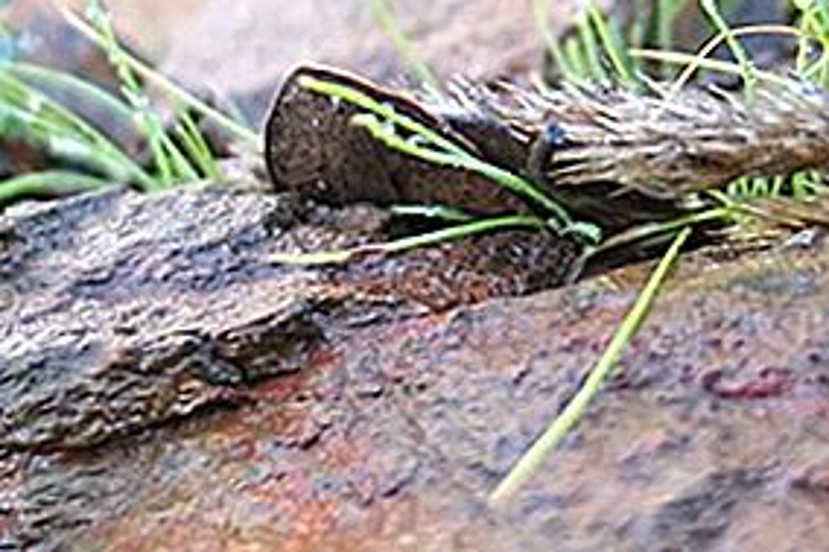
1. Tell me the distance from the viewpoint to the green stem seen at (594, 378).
approx. 12.1 inches
